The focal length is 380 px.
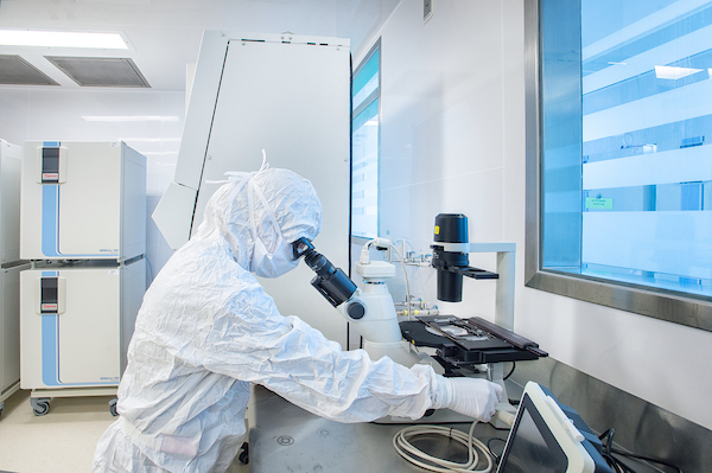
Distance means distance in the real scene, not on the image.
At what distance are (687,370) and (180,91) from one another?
161 inches

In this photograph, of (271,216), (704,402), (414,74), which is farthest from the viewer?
(414,74)

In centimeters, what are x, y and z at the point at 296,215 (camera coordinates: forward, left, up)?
(100, 16, 6)

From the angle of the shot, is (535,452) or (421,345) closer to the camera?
(535,452)

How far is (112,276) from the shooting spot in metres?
2.54

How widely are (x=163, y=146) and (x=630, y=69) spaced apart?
150 inches

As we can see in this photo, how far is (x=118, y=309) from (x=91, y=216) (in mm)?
647

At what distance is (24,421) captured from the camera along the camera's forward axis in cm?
240

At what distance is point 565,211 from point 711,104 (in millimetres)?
382

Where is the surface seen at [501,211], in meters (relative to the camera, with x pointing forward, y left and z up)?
(1.20, -0.46, 0.08)

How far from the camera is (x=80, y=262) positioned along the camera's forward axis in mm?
2693

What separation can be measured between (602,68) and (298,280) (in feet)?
3.60

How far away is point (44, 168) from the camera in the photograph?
2.45 m

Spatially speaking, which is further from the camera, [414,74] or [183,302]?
[414,74]

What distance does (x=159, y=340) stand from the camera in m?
0.84

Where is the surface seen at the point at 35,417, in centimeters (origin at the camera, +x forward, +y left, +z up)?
(245, 206, -117)

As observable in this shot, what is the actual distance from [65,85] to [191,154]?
3.16 m

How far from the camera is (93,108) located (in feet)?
11.8

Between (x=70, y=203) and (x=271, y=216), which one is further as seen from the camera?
(x=70, y=203)

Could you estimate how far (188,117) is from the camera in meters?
1.31

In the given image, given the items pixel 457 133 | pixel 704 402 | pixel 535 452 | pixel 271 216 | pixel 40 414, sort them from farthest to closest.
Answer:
pixel 40 414 > pixel 457 133 > pixel 271 216 > pixel 704 402 > pixel 535 452

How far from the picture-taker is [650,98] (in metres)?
0.80

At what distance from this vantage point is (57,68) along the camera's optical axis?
2.97m
